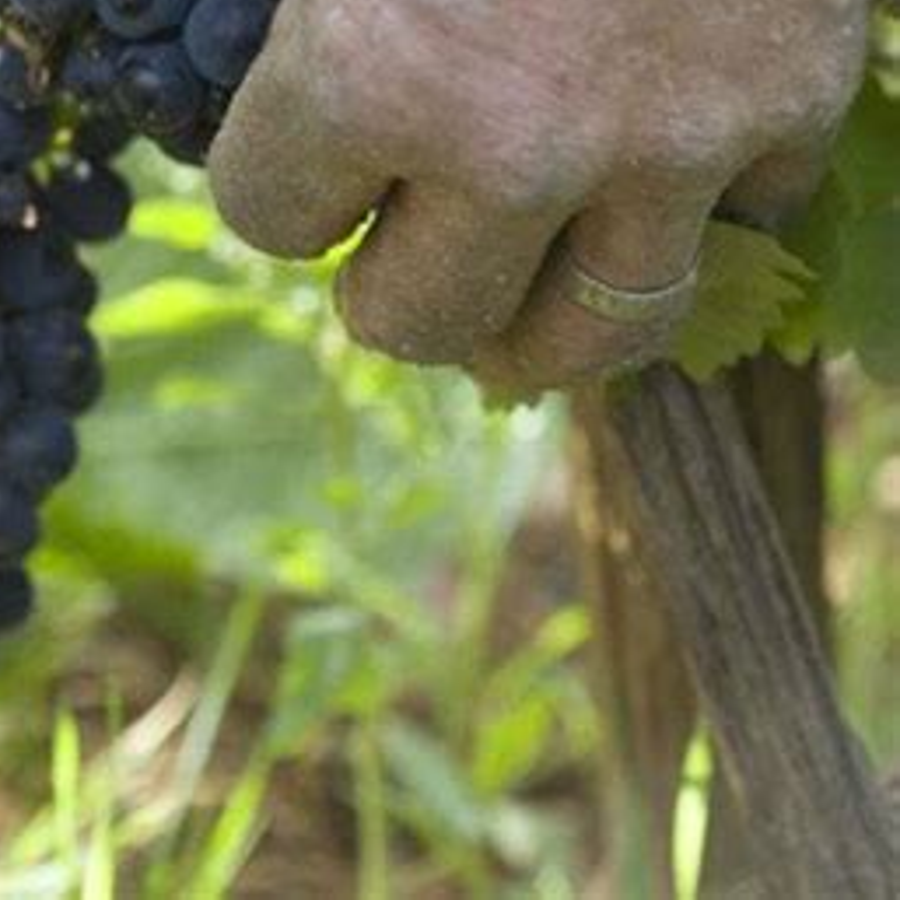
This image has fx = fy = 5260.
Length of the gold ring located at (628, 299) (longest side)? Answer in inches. That's around 0.7 inches.
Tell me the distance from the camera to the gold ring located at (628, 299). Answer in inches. It's roughly 29.5 inches from the lens.
